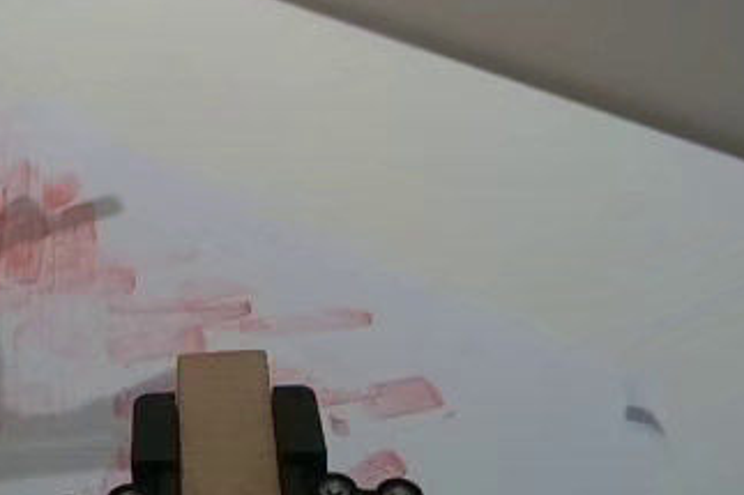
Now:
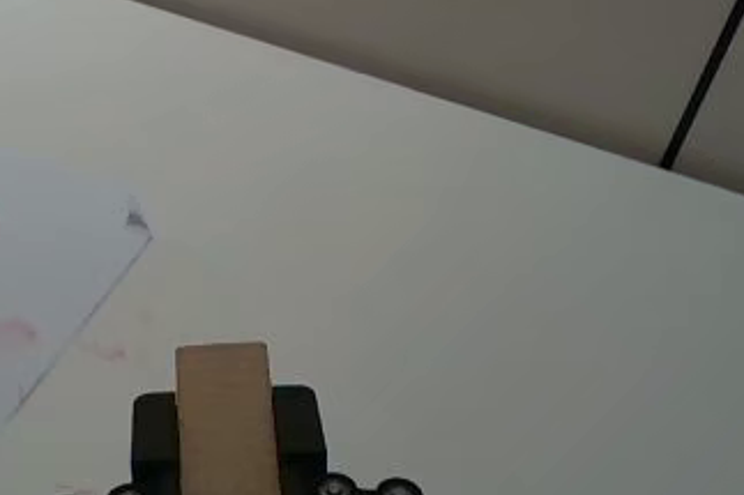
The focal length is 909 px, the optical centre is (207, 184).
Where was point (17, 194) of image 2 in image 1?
[468, 358]
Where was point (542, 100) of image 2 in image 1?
out of view
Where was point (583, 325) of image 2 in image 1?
out of view
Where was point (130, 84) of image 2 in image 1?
[579, 207]
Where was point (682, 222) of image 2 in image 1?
out of view
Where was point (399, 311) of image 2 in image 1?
out of view
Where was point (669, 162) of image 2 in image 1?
out of view
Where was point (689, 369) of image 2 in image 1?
out of view
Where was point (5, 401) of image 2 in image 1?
out of view
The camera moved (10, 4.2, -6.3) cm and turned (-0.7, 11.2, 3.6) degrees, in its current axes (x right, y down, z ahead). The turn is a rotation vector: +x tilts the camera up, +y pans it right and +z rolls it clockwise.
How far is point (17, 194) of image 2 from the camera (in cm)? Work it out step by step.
In image 1: (468, 358)
Lens distortion: small
Corrected for the turn = (468, 358) rotated by (0.7, -11.2, -3.6) degrees = (293, 330)
Parallax in x = 293 - 17 = 276 px
Pixels from centre = 293 - 207 = 86 px
Depth = (focal length * move right - pixels from centre * move ahead) / parallax = (909 * 10 - 86 * (-6.3)) / 276 = (9090 - (-541.8)) / 276 = 9631.8 / 276 = 34.9 cm
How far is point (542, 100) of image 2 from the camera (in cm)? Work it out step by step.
In image 1: out of view, so can't triangulate
Estimated depth ~ 39.6 cm
